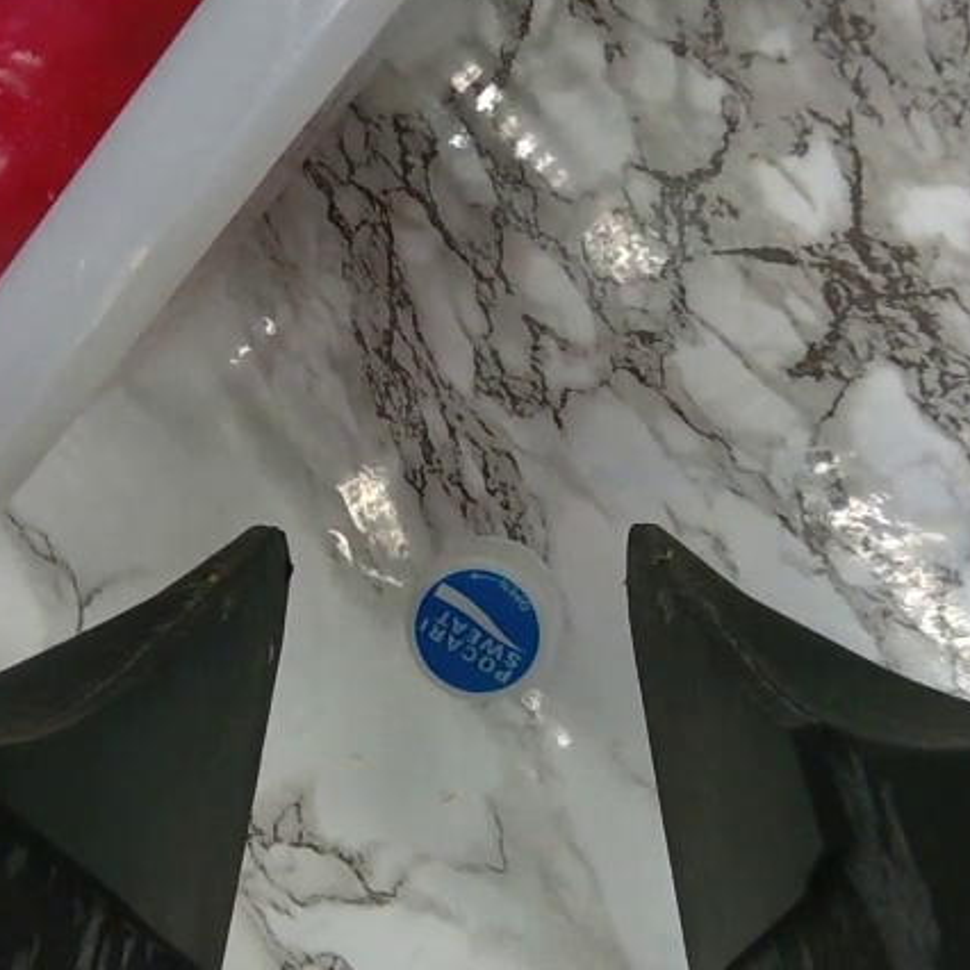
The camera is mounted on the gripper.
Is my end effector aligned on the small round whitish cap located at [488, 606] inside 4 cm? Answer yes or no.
Yes.

